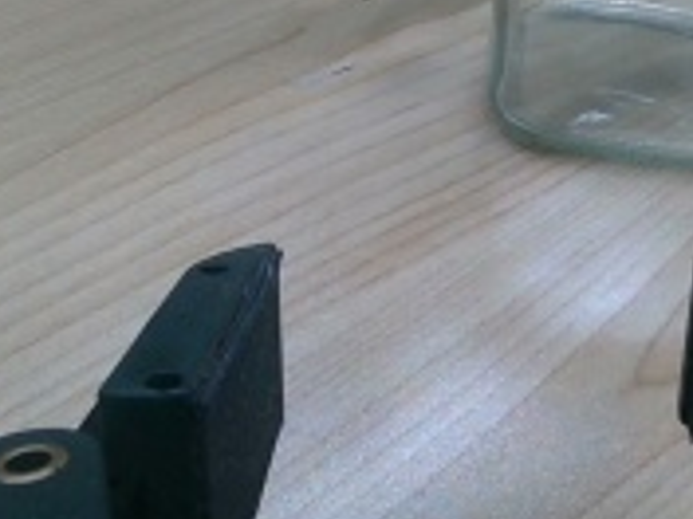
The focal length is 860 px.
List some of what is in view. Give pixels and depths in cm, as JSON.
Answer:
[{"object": "jar", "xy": [687, 9], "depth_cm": 15.9}]

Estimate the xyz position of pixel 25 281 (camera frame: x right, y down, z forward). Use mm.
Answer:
(-61, 4, 168)

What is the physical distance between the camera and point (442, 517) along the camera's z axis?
134mm

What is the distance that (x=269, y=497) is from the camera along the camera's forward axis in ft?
0.449

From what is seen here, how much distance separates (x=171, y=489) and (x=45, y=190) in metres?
0.126

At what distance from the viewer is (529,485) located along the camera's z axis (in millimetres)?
137

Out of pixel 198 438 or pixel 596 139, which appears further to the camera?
pixel 596 139

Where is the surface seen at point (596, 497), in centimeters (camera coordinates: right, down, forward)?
(4.1, 3.9, 13.6)

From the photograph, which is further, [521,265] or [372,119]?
[372,119]

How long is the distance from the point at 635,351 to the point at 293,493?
6.7 cm

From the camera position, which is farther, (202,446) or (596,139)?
(596,139)

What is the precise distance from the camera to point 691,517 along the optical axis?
133 mm

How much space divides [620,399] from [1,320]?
4.46 inches

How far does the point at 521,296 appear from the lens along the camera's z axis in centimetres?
16.4

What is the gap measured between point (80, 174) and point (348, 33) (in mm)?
80

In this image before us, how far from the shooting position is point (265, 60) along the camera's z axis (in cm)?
21.7

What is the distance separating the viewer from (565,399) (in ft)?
0.487

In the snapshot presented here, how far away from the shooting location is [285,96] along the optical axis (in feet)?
0.680
